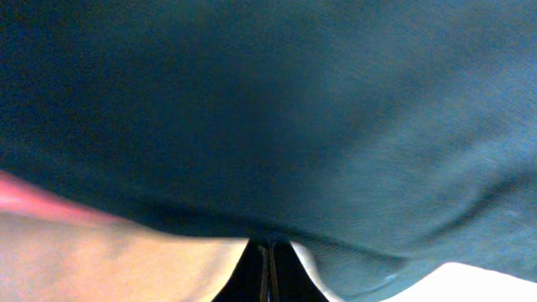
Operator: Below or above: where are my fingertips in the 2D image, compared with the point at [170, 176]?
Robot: below
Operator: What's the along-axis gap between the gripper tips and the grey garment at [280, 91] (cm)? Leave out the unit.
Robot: 0.7
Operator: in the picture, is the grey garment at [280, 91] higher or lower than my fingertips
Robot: higher
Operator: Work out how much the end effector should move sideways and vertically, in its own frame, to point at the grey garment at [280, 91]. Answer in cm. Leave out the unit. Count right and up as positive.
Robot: (0.4, 5.4)
